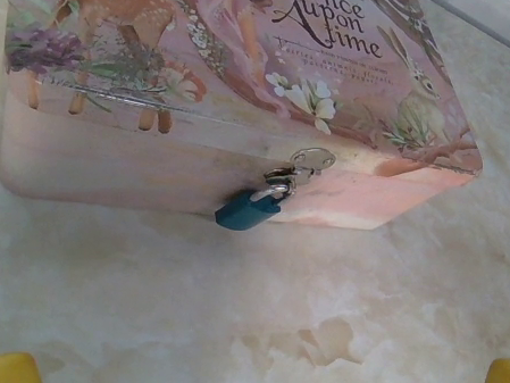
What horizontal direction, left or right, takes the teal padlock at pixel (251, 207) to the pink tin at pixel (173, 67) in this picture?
Left.

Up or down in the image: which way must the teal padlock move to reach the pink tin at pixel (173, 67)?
Up.

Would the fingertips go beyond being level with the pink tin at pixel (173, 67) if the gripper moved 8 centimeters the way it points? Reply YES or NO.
NO.

